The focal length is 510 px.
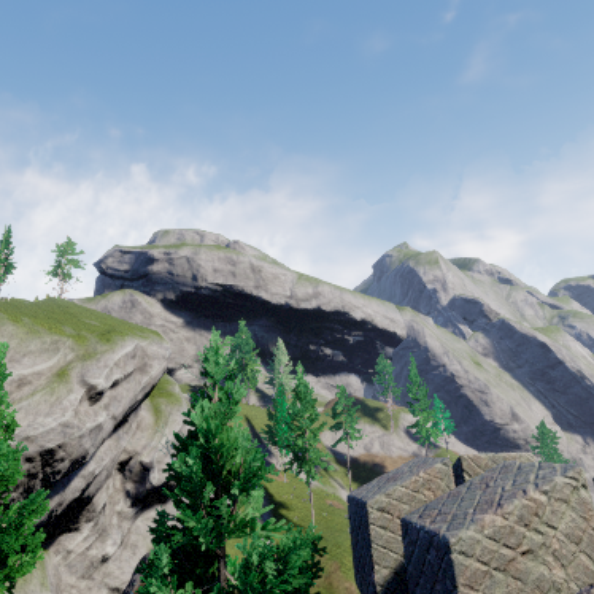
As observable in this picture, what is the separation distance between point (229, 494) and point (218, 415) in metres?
1.17

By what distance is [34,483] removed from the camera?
3393 cm

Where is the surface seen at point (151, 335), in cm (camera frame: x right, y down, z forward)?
(-1514, 384, 5131)

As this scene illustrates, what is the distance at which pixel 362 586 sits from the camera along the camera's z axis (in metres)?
7.83

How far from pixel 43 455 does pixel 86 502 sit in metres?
10.3

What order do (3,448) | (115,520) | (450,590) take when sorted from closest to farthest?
1. (450,590)
2. (3,448)
3. (115,520)

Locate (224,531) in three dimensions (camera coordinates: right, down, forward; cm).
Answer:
(-118, 351, 820)

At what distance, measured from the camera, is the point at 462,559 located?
4.51 m

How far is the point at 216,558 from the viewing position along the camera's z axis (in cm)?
914

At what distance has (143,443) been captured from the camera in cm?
5121

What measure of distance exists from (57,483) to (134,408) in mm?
10363

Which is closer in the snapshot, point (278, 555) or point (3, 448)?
point (278, 555)

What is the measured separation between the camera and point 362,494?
8.01m

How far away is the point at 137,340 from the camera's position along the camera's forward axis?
149 feet

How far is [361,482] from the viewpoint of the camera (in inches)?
3005

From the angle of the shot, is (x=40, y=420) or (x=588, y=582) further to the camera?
(x=40, y=420)

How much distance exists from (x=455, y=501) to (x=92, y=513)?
46.9 meters

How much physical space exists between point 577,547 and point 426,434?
7349 cm

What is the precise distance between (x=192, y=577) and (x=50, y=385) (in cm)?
3255

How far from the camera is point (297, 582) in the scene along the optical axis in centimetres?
765

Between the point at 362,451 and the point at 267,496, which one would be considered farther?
the point at 362,451

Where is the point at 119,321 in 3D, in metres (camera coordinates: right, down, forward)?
(-19.10, 2.52, 52.76)

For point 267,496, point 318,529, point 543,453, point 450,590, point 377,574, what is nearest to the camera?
point 450,590
